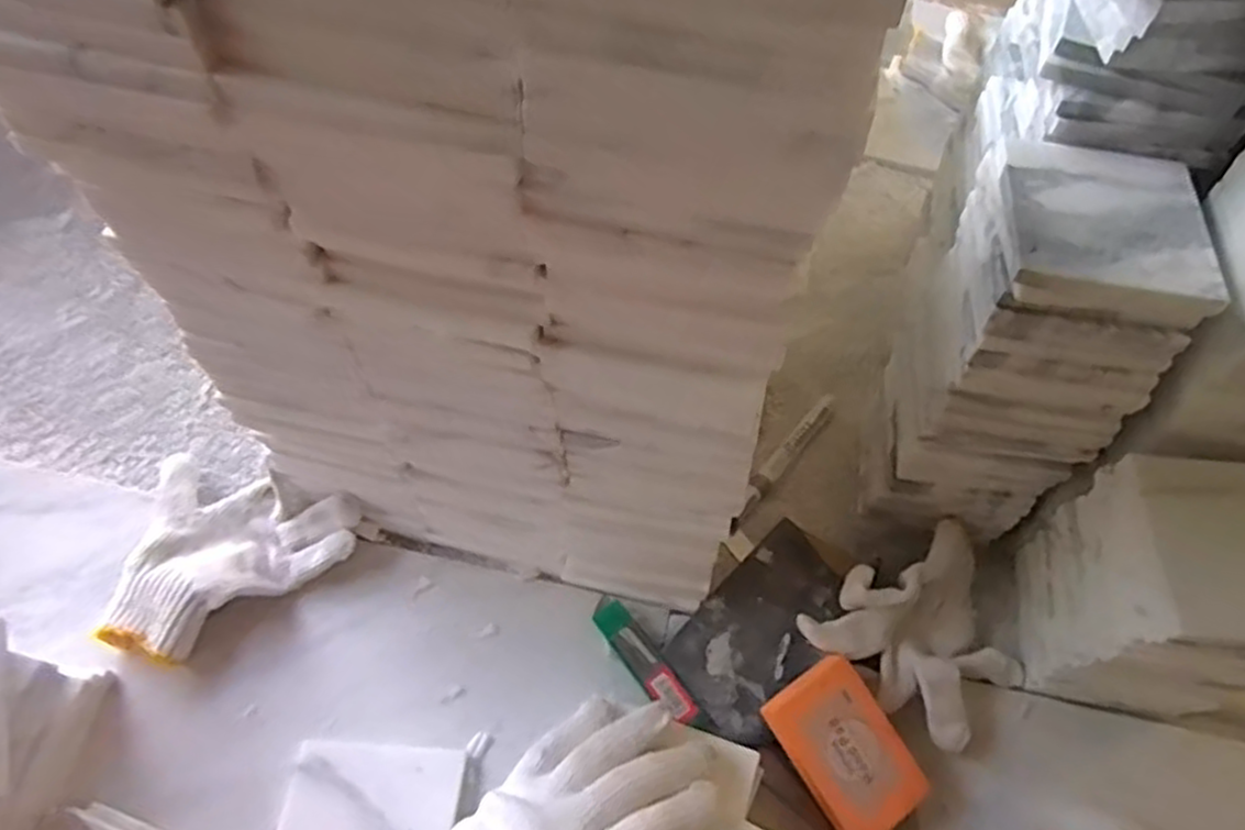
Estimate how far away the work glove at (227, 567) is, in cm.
54.3
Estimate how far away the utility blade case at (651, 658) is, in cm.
52.9
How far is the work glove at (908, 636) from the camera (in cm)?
53.5
